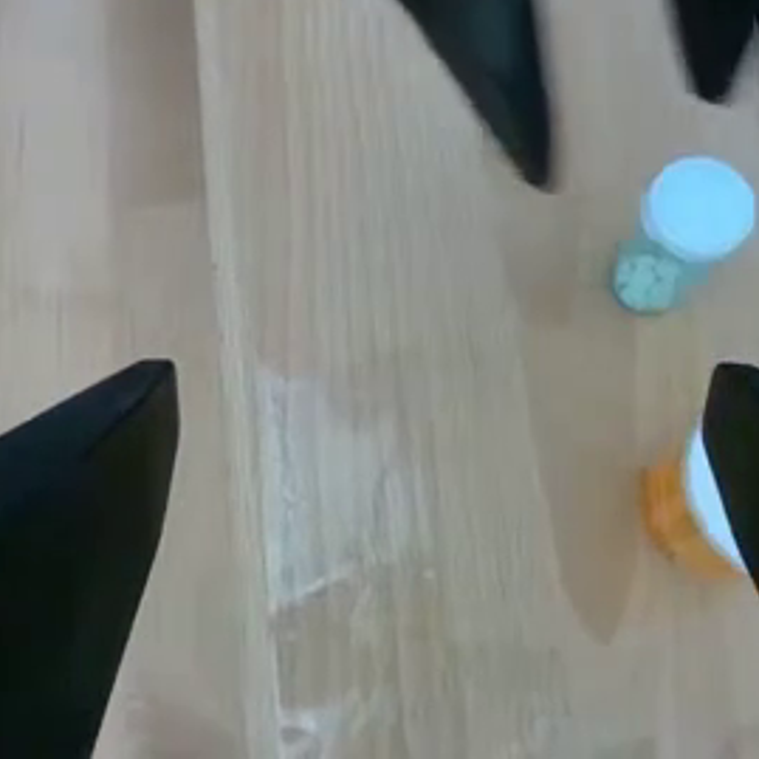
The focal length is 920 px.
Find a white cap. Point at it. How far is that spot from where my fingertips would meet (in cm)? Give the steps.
Where the fingertips would meet: pixel (439, 420), depth ~ 11.0 cm
White cap: pixel (701, 196), depth ~ 23.2 cm
Ahead = object depth - fingertip depth = 23.2 - 11.0 = 12.2 cm
Right of the fingertips ~ 7.8 cm
Down from the fingertips ~ -3.5 cm
Straight-line distance = sqrt(ahead**2 + right**2 + down**2) = sqrt(12.2**2 + 7.8**2 + (-3.5)**2) = 14.9 cm
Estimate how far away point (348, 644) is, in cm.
25.9
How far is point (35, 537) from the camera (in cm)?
7.3
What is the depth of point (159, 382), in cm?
10.3
